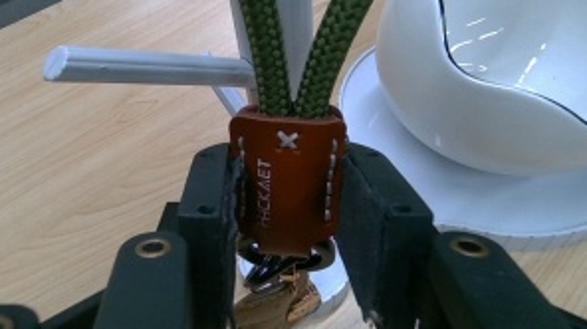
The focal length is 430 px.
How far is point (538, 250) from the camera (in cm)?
21.2
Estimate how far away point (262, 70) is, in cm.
8.6
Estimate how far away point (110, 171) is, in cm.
27.5
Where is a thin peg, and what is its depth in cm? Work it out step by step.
Pixel: (149, 66)
Opposite edges: (44, 63), (250, 69)
Span in the image = sqrt((250 - 44)^2 + (69 - 63)^2) = 206 px
Physical span: about 4.0 cm
Distance = focal length * physical span / span in the image = 430 * 4.0 / 206 = 8.3 cm
